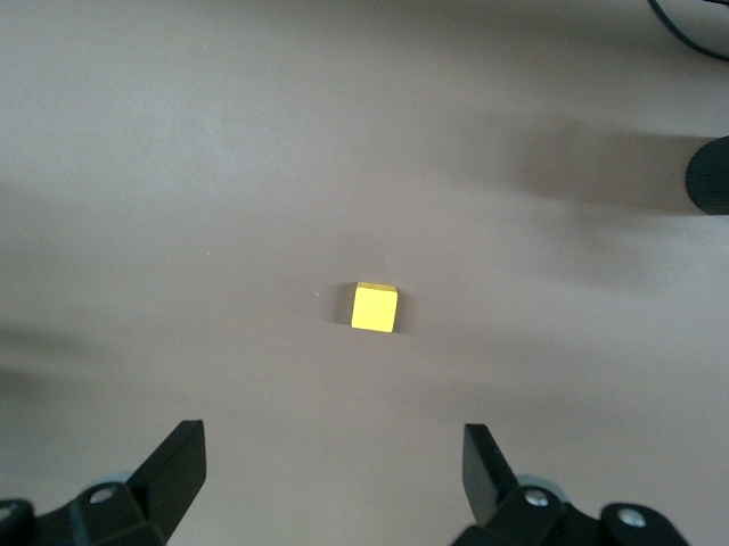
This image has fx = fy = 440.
Along the gripper's pointing direction, how far is the fingertip plane from the block seen at (374, 307)?
[1] 67 cm [2] 36 cm
2
Is the block seen at (374, 307) leftwards compared to the claw?
[1] Yes [2] No
2
